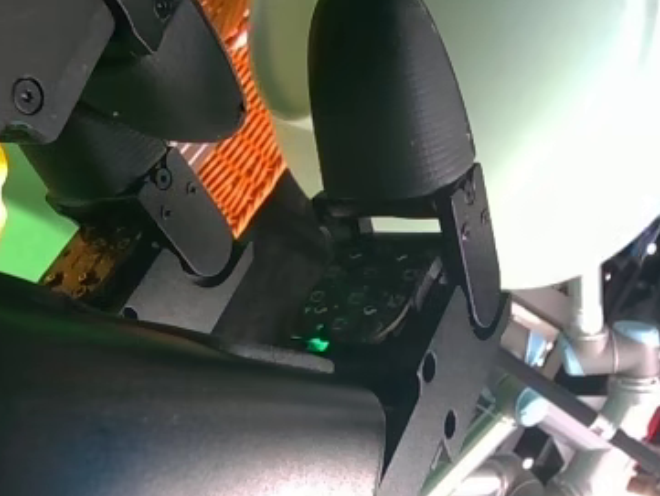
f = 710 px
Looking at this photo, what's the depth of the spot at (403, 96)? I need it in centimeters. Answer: Approximately 9.5 centimeters.
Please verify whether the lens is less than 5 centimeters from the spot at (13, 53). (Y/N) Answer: N.
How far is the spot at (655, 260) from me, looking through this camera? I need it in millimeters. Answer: Approximately 5900 millimeters.
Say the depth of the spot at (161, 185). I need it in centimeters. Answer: Approximately 12.1 centimeters.
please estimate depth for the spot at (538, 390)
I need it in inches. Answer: Approximately 39.2 inches.
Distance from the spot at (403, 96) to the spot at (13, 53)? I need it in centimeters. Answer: Approximately 4.7 centimeters.
